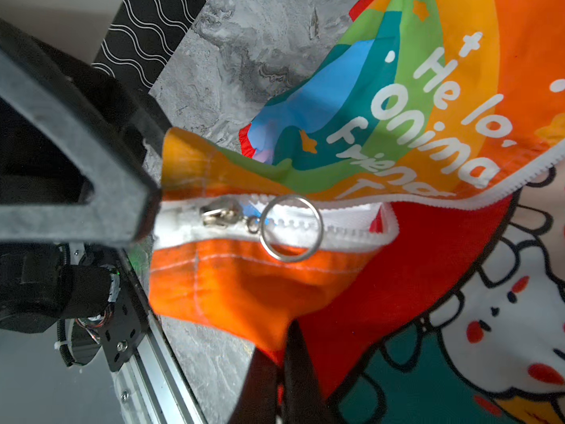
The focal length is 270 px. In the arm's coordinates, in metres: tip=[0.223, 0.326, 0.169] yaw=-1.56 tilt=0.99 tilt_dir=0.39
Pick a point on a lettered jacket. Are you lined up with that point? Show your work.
Lettered jacket: at (448, 71)
Spot straight below the gripper: (275, 331)
Error right in the picture ≈ 0.089 m
Error up in the picture ≈ 0.145 m
Picture right, in the arm's axes = (cos(yaw), sin(yaw)) = (cos(-1.56), sin(-1.56)) = (0.011, -1.000)
Picture up, in the arm's axes = (-sin(yaw), cos(yaw)) = (1.000, 0.011)
Move = error right × picture right + error up × picture up = 0.089 × (0.011, -1.000) + 0.145 × (1.000, 0.011) = (0.146, -0.087) m
New position = tip + move = (0.223, 0.326) + (0.146, -0.087) = (0.369, 0.239) m
Distance to move = √(0.146² + (-0.087)²) = 0.170 m
Lined up (within 0.02 m)? 0.170 ≥ 0.02, so no
